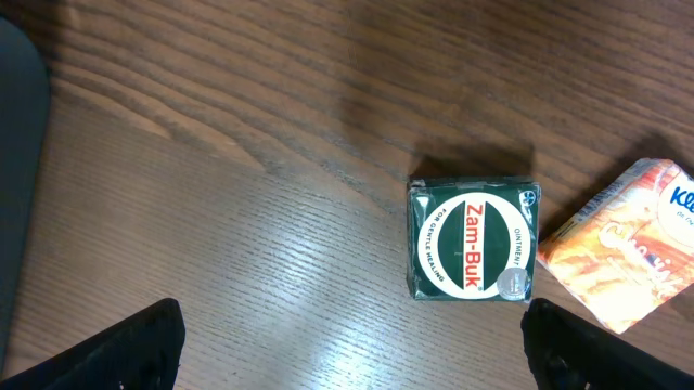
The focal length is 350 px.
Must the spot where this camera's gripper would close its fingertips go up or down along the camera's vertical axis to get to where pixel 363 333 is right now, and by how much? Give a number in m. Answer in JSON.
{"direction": "down", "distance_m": 0.052}

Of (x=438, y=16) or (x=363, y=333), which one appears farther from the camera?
(x=363, y=333)

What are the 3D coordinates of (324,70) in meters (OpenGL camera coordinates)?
(-0.014, 0.068, -0.192)

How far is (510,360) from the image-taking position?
0.212 meters

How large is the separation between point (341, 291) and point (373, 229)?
4.5 centimetres

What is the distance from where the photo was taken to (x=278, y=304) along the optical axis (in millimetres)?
222

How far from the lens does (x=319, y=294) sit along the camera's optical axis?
21.7cm

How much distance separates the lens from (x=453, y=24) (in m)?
0.180

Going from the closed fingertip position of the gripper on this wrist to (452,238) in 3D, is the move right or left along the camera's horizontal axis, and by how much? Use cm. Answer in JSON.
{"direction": "right", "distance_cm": 5.2}

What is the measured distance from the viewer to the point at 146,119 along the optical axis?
0.681ft

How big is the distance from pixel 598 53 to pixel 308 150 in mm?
158

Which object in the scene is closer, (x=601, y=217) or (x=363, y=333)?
(x=601, y=217)

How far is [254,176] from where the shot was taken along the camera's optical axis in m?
0.207

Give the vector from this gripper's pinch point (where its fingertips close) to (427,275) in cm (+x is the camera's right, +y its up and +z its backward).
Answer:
(4.1, -0.7, -8.5)

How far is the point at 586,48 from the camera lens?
17.6cm

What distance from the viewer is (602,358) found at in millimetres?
65

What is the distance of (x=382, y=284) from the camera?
21.2 centimetres

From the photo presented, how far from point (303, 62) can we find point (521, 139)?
125 millimetres

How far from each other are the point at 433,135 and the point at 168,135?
15.4 cm

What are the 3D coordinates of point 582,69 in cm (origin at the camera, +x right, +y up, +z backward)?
(11.9, 6.4, -17.8)

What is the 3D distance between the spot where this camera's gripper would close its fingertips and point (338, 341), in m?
0.140

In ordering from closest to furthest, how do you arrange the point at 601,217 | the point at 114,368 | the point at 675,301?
the point at 114,368 < the point at 601,217 < the point at 675,301

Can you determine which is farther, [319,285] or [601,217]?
[319,285]

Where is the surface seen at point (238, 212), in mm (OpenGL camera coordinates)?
(-68, -10, -213)

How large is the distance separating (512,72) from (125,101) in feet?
0.719

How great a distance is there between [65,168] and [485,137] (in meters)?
0.254

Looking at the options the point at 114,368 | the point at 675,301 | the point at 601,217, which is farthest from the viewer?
the point at 675,301
